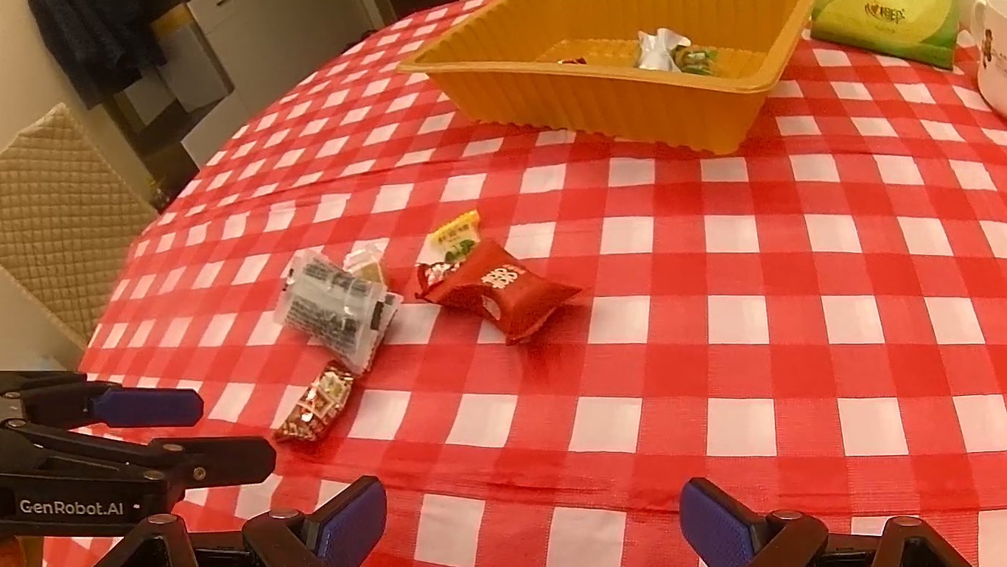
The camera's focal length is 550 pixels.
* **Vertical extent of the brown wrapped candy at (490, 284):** 2.7 cm.
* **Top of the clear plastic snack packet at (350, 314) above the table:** 3.0 cm.
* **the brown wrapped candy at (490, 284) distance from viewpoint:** 24.9 cm.
